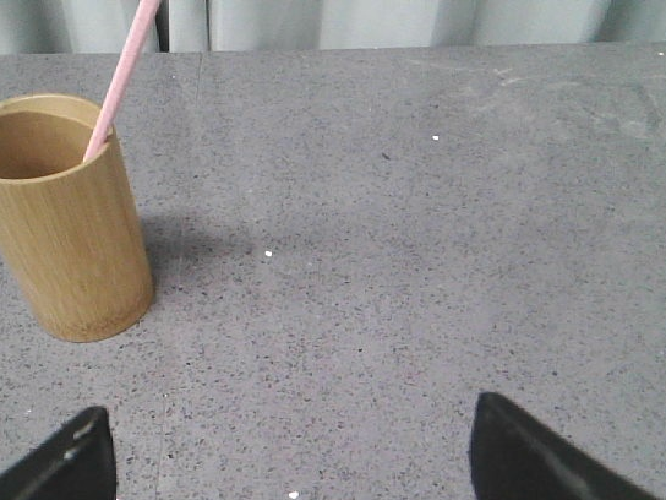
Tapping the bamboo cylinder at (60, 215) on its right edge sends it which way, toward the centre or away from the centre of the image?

Away from the centre

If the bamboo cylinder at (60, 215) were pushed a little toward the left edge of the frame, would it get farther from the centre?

Yes

